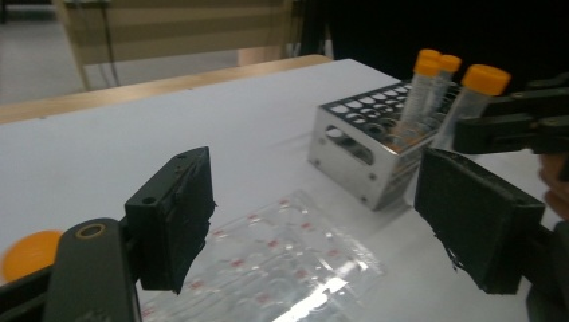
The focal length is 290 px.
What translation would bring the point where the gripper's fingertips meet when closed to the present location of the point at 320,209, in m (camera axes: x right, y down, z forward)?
(0.014, 0.026, 0.080)

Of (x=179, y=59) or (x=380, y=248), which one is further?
(x=179, y=59)

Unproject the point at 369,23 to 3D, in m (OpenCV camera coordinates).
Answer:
(0.401, -0.633, 1.338)

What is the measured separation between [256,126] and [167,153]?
125mm

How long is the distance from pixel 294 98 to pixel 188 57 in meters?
2.27

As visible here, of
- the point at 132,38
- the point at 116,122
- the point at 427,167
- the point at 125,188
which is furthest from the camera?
the point at 132,38

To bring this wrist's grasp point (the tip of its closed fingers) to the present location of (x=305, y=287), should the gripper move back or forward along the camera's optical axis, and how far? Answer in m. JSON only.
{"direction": "forward", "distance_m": 0.039}

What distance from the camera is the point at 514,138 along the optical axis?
0.561 feet

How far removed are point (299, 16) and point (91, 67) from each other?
3.923ft

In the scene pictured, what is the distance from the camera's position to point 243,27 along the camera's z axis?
5.448 feet

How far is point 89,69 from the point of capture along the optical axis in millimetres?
1371

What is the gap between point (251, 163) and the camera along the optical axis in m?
0.34

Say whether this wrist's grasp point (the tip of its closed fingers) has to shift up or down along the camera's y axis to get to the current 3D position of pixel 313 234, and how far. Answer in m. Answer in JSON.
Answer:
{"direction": "down", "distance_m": 0.038}

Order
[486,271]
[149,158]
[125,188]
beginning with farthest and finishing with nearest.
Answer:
[149,158] > [125,188] > [486,271]

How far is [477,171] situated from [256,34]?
5.964 feet

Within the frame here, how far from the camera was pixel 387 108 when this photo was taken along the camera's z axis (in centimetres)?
32.7

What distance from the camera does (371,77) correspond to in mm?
603

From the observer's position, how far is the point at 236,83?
0.51m

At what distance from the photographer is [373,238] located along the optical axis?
10.56 inches

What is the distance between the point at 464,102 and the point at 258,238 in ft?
0.48

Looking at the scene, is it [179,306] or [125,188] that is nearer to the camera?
[179,306]

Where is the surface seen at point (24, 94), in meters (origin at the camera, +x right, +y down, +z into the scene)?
(-1.573, -0.400, 1.757)

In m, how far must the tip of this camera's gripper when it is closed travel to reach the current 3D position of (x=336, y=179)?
0.22

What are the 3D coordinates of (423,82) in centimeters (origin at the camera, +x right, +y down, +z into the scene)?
(14.1, -7.8, 29.0)

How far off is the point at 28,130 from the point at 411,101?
441mm

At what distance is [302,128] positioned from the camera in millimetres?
412

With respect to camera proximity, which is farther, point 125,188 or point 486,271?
point 125,188
